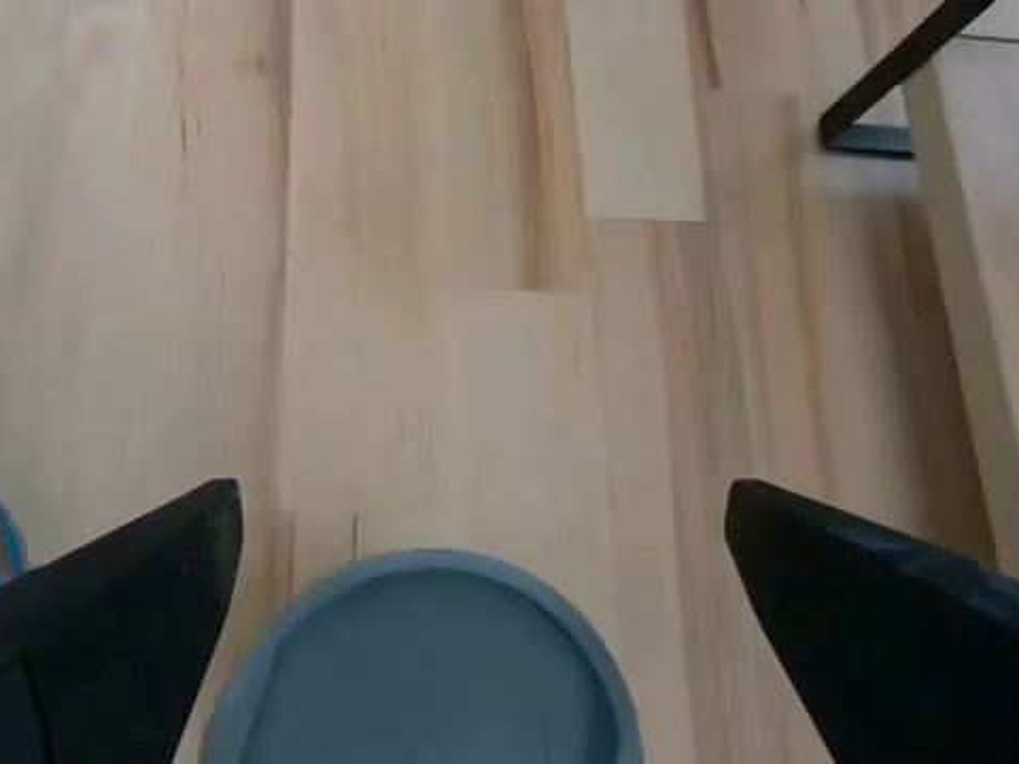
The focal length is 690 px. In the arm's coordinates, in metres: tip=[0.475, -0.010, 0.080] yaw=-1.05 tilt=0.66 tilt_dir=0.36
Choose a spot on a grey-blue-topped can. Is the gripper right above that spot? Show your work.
Grey-blue-topped can: pixel (434, 658)
Spot straight below the gripper: (432, 540)
Error right in the image: about -0.009 m
Error up in the image: about -0.024 m
Image right, in the arm's axes = (cos(yaw), sin(yaw)) = (cos(-1.05), sin(-1.05)) = (0.498, -0.867)
Image up, in the arm's axes = (-sin(yaw), cos(yaw)) = (0.867, 0.498)
Move = error right * image right + error up * image up = -0.009 * (0.498, -0.867) + (-0.024) * (0.867, 0.498) = (-0.025, -0.004) m
Target = tip + move = (0.475, -0.010) + (-0.025, -0.004) = (0.450, -0.014) m
Distance to move = sqrt((-0.025)^2 + (-0.004)^2) = 0.025 m
Lined up (within 0.02 m)? 0.025 >= 0.02, so no
